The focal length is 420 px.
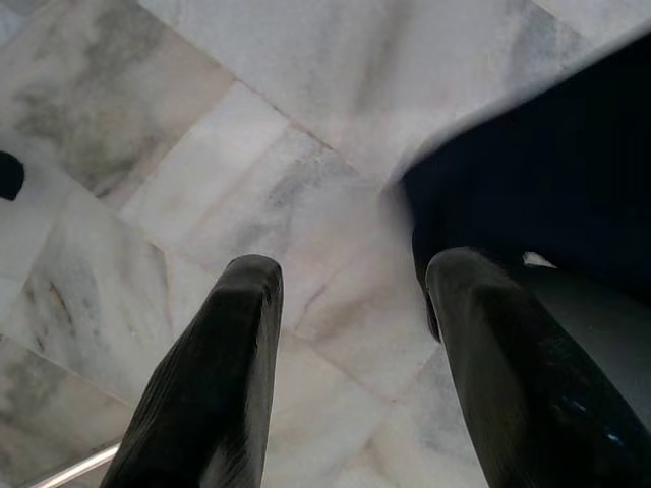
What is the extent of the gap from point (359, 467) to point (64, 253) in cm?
64.2

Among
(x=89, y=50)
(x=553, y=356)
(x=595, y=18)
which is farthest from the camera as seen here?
(x=89, y=50)

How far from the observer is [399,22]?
59.9 cm

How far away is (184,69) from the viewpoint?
0.66 metres

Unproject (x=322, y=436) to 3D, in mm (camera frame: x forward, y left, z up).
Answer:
(689, 11, -323)

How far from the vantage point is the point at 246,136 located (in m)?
0.65

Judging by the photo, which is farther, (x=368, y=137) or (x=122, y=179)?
(x=122, y=179)

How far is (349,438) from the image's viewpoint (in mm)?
681

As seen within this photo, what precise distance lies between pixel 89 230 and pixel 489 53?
0.71 m

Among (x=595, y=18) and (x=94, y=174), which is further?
(x=94, y=174)

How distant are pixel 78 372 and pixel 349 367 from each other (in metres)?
0.52

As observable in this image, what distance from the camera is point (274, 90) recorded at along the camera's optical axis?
636 mm

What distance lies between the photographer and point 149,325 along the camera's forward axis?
0.73 m

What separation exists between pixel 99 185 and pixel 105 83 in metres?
0.17

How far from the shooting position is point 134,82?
0.68 metres

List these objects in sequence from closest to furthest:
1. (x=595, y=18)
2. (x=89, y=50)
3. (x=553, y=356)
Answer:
(x=553, y=356) → (x=595, y=18) → (x=89, y=50)

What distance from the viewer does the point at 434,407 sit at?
0.65 m

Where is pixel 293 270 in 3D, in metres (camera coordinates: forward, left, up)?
(0.664, 0.058, -0.044)

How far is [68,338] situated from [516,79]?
34.70 inches

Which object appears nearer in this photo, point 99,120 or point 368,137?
point 368,137

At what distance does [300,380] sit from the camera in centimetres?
68.5

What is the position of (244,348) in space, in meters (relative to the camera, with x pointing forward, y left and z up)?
(0.061, 0.012, -0.015)

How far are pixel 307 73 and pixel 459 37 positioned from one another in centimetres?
22.5
